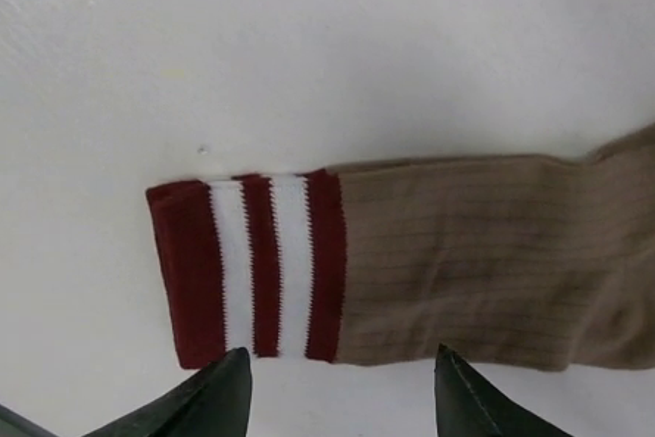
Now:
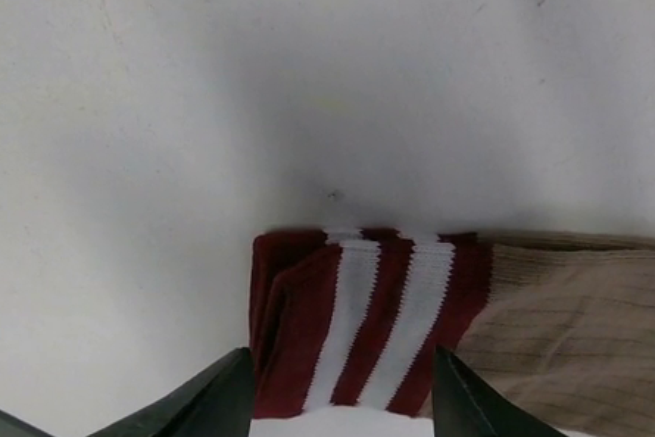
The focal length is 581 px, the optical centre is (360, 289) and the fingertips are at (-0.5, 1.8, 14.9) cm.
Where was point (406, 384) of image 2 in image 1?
[314, 325]
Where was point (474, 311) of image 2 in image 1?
[344, 240]
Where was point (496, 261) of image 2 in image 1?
[343, 186]
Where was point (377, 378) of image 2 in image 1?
[287, 323]
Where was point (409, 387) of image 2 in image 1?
[317, 328]
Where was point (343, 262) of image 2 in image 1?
[214, 199]
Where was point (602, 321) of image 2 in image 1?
[467, 240]
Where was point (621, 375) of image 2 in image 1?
[512, 298]
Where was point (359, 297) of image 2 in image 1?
[240, 236]
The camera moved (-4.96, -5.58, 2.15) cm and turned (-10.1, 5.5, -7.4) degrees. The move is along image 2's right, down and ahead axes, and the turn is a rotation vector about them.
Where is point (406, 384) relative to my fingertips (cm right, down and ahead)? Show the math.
Same point in image 1: (314, 325)
Lens distortion: small
Without the rotation = (314, 325) rotated by (10.1, -5.5, 7.4) degrees = (259, 212)
Parallax in y = 212 - 384 = -172 px
Pixels from centre = 212 - 289 = -77 px
Depth = (focal length * move down - pixels from centre * move ahead) / parallax = (581 * (-5.58) - (-77) * 2.15) / (-172) = (-3241.98 - (-165.55)) / (-172) = -3076.43 / (-172) = 17.9 cm
Right of the camera = (x - centre x) * depth / focal length = (406 - 360) * 17.9 / 581 = 1.4 cm
Down from the camera = (y - centre y) * depth / focal length = (384 - 289) * 17.9 / 581 = 2.9 cm
From the fingertips = (right, down, depth) - fingertips = (1.4, 2.9, 17.9) - (-0.5, 1.8, 14.9) = (1.9, 1.1, 3.0) cm
Would closing now pinch that exact spot? no
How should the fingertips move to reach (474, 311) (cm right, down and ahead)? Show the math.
Same point in image 1: (344, 240)
Lens distortion: small
Without the rotation = (344, 240) rotated by (10.1, -5.5, 7.4) degrees = (300, 128)
Parallax in y = 128 - 311 = -183 px
Pixels from centre = 128 - 289 = -161 px
Depth = (focal length * move down - pixels from centre * move ahead) / parallax = (581 * (-5.58) - (-161) * 2.15) / (-183) = (-3241.98 - (-346.15)) / (-183) = -2895.83 / (-183) = 15.8 cm
Right of the camera = (x - centre x) * depth / focal length = (474 - 360) * 15.8 / 581 = 3.1 cm
Down from the camera = (y - centre y) * depth / focal length = (311 - 289) * 15.8 / 581 = 0.6 cm
From the fingertips = (right, down, depth) - fingertips = (3.1, 0.6, 15.8) - (-0.5, 1.8, 14.9) = (3.6, -1.2, 0.9) cm
Would closing now pinch that exact spot? no
